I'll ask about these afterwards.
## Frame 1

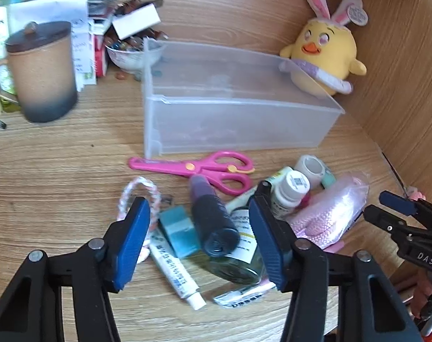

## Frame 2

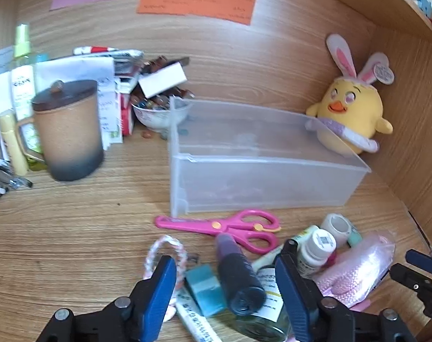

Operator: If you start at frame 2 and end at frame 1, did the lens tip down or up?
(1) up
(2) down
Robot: 2
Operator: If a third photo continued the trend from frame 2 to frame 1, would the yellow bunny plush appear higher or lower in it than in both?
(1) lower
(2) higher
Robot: 2
